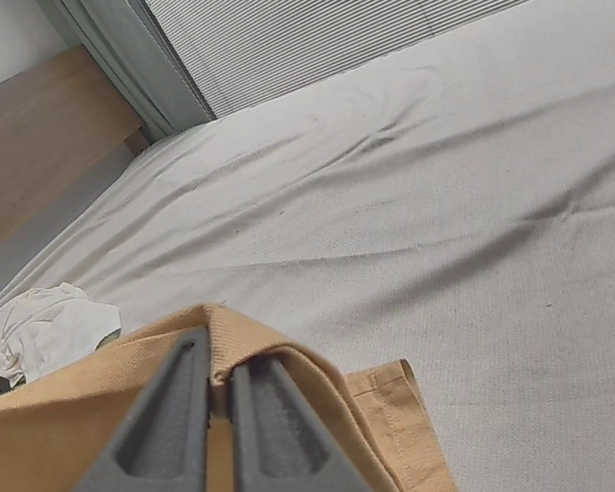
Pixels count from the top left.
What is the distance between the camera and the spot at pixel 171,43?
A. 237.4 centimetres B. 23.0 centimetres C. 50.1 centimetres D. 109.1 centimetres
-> D
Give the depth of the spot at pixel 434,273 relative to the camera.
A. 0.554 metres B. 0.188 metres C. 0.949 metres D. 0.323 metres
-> D
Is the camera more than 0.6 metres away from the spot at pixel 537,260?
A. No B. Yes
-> A
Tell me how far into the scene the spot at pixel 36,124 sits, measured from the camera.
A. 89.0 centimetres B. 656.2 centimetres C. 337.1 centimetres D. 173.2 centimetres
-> A
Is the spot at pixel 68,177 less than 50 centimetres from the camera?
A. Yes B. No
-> B
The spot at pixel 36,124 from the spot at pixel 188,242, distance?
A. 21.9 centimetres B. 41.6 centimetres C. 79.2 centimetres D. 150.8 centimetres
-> C
